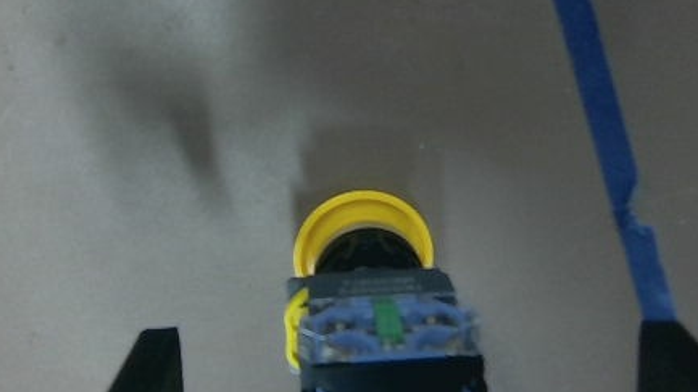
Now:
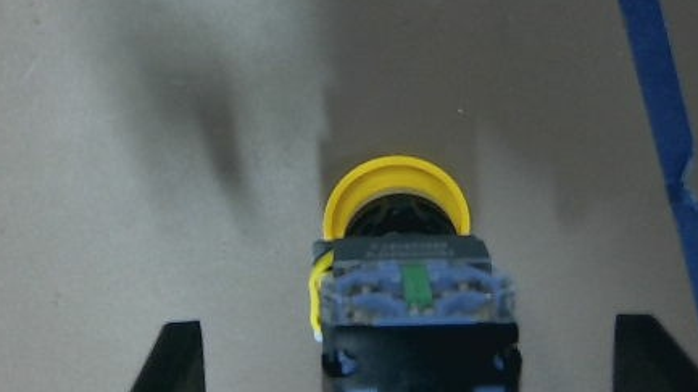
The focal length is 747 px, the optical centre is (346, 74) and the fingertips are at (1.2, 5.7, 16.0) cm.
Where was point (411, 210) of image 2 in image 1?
[379, 245]
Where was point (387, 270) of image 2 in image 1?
[360, 306]
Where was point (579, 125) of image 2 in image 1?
[532, 157]
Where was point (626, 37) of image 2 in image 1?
[573, 76]
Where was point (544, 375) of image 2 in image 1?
out of view
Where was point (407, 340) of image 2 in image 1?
[382, 375]
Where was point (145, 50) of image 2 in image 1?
[118, 94]
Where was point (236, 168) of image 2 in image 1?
[208, 205]
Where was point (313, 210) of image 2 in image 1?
[285, 246]
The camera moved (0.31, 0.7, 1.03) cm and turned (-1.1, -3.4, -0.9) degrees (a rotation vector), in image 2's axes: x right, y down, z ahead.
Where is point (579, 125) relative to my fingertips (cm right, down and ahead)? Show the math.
In image 1: (532, 157)
Lens distortion: small
With the camera's turn undone = (532, 157) rotated by (1.1, 3.4, 0.9) degrees = (578, 147)
Disparity in y = 147 − 125 = 22 px
Pixels from centre = 147 − 74 = 73 px
Depth = (focal length × move down − pixels from centre × move ahead) ÷ disparity = (747 × 0.7 − 73 × 1.03) ÷ 22 = (522.9 − 75.19) ÷ 22 = 447.71 ÷ 22 = 20.4 cm
Right of the camera = (x − centre x) × depth ÷ focal length = (579 − 346) × 20.4 ÷ 747 = 6.4 cm
Down from the camera = (y − centre y) × depth ÷ focal length = (125 − 74) × 20.4 ÷ 747 = 1.4 cm
From the fingertips = (right, down, depth) − fingertips = (6.4, 1.4, 20.4) − (1.2, 5.7, 16.0) = (5.2, -4.3, 4.4) cm
Between the fingers? no
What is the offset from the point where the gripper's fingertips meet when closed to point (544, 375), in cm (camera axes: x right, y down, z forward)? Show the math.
In image 1: out of view, so can't triangulate
Estimated depth ≈ 21.8 cm
Right of the camera = (x − centre x) × depth ÷ focal length = (544 − 346) × 21.8 ÷ 747 = 5.8 cm
Down from the camera = (y − centre y) × depth ÷ focal length = (375 − 74) × 21.8 ÷ 747 = 8.8 cm
From the fingertips = (right, down, depth) − fingertips = (5.8, 8.8, 21.8) − (1.2, 5.7, 16.0) = (4.6, 3.1, 5.8) cm
Between the fingers? no
